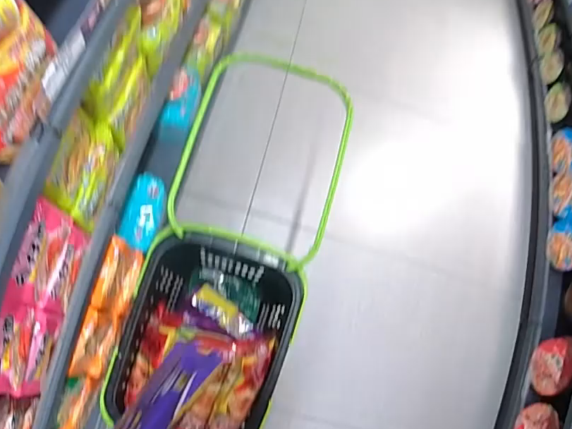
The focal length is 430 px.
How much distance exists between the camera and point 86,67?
0.579 metres

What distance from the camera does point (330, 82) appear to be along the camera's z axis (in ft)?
3.577

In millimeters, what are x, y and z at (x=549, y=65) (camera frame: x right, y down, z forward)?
(1246, -680, 1631)

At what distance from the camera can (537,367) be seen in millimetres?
1343

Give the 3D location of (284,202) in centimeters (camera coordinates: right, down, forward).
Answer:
(-0.4, -4.0, 149.4)

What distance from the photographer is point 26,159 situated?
0.492 metres

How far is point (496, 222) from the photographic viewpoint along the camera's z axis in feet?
5.305

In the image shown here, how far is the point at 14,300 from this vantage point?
1.904 feet

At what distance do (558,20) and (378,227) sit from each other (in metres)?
1.447

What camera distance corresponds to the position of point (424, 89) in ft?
5.855

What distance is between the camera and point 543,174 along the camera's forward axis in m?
1.604

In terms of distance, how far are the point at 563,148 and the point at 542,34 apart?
63.7 cm

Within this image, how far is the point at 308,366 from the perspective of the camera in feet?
4.573

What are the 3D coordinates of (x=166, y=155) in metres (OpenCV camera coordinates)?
(-0.356, -0.180, 1.264)
